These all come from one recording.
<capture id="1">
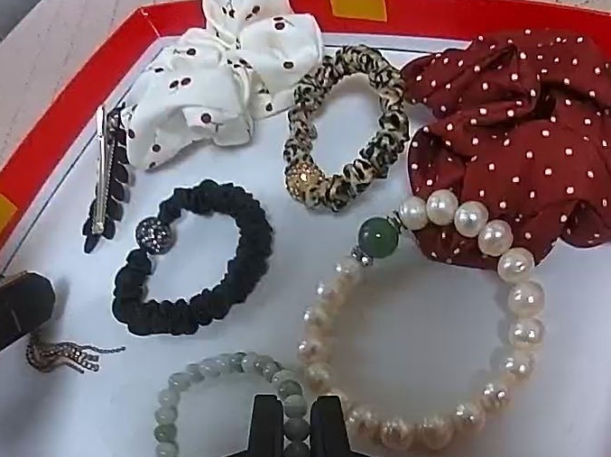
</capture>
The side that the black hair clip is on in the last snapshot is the left.
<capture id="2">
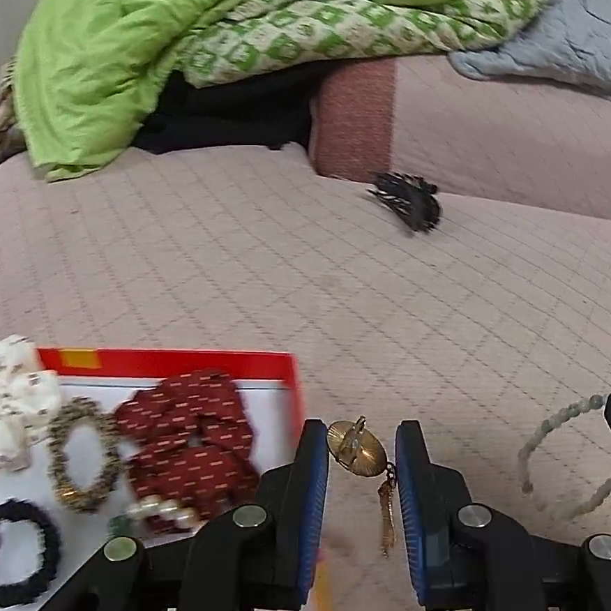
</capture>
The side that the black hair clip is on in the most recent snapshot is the right.
